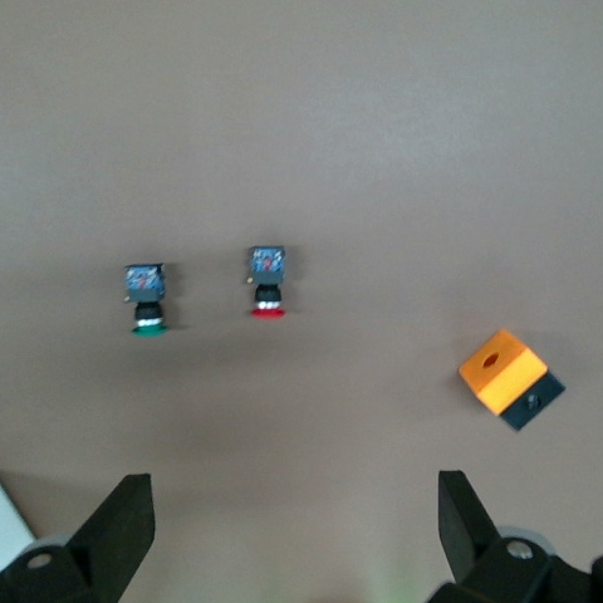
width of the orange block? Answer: Approx. 7.2cm.
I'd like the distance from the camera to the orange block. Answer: Approx. 50.5cm.
